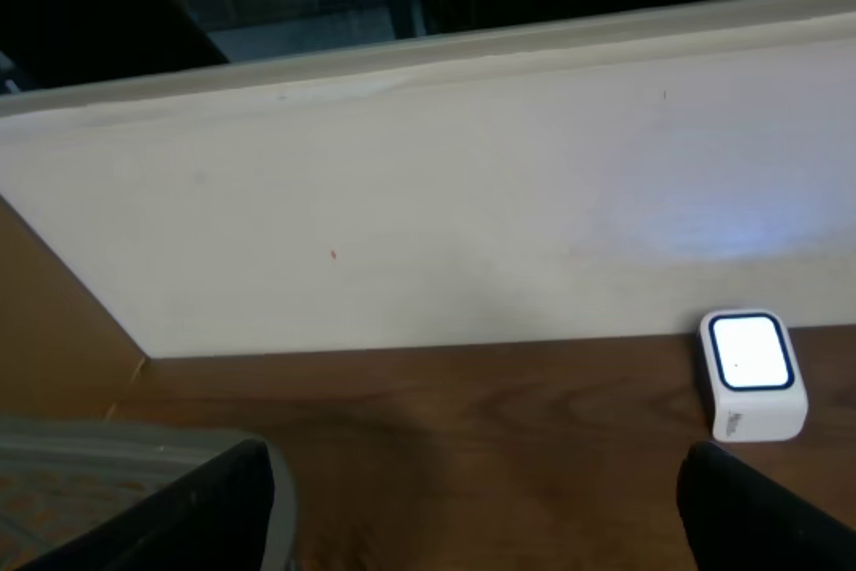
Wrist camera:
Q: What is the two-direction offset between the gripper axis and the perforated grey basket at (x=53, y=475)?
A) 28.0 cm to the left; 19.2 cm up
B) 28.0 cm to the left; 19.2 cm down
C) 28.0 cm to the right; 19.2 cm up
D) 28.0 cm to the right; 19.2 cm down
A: B)
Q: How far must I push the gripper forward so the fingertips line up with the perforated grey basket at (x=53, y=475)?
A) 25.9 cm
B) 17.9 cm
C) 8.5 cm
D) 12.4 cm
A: B)
